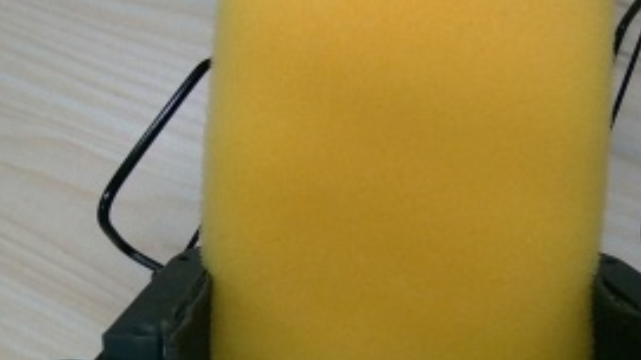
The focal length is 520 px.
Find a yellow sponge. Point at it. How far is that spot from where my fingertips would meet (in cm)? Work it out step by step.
Where the fingertips would meet: at (385, 276), depth ≈ 11.2 cm
Yellow sponge: at (405, 169), depth ≈ 8.2 cm
Ahead = object depth - fingertip depth = 8.2 - 11.2 = -3.0 cm
Right of the fingertips ≈ 0.1 cm
Down from the fingertips ≈ -1.9 cm
Straight-line distance = sqrt(ahead^2 + right^2 + down^2) = sqrt((-3.0)^2 + 0.1^2 + (-1.9)^2) = 3.6 cm
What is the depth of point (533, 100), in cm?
8.0
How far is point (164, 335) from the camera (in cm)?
6.8
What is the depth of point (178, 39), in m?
0.236
